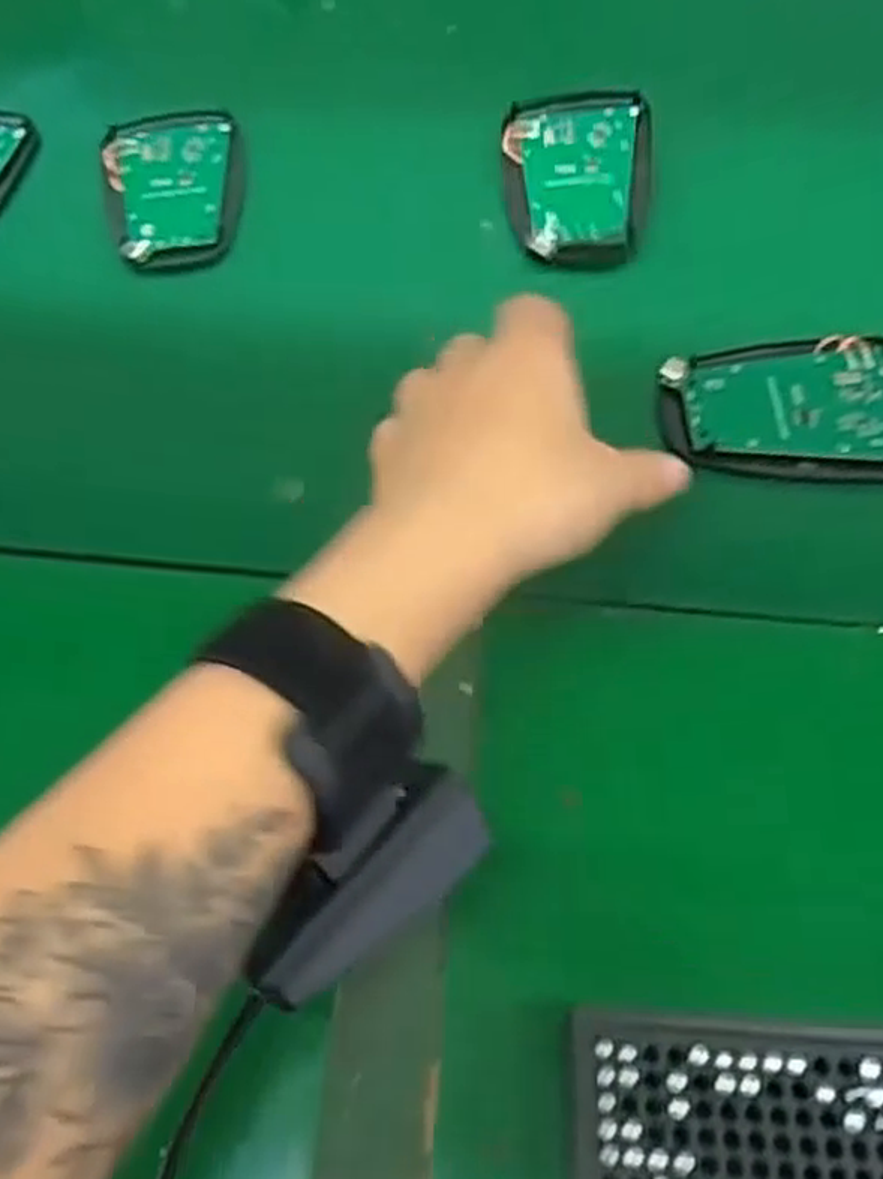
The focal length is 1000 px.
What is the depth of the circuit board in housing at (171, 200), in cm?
45.8
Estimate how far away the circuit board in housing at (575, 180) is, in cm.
43.7
